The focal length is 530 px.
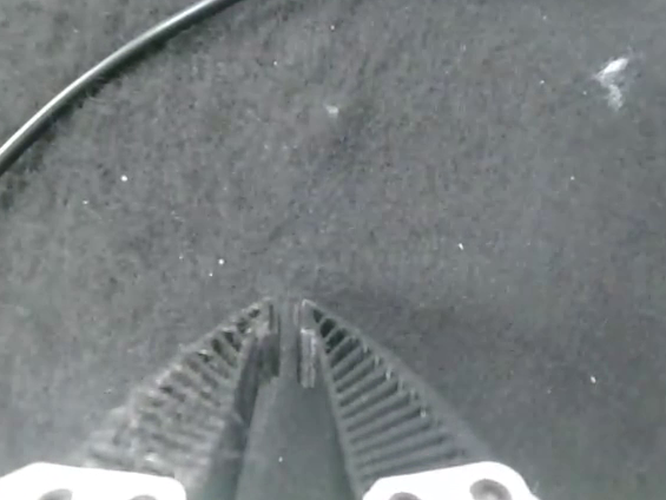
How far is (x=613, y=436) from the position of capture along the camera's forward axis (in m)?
0.135

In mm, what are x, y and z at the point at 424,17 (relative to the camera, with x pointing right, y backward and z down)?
(24, -140, -61)

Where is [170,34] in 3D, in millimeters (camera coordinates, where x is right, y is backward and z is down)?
(-43, -139, -56)

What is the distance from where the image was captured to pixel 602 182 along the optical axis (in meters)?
0.139

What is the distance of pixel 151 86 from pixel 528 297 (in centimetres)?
11.1

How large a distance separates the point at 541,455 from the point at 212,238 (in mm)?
98

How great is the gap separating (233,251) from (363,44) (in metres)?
0.064

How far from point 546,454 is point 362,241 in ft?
0.227

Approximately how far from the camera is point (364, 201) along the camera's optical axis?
0.138 meters

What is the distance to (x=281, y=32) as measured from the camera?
14.0cm

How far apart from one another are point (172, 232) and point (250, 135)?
3.2cm

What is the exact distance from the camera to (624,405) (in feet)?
0.444

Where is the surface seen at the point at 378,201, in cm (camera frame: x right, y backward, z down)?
(1.2, -13.8, -1.3)

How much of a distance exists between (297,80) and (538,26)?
0.064m

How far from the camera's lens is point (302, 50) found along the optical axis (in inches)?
5.49

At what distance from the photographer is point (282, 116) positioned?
0.454 ft

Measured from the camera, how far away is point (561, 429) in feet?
0.443

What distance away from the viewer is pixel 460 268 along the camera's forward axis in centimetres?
13.7
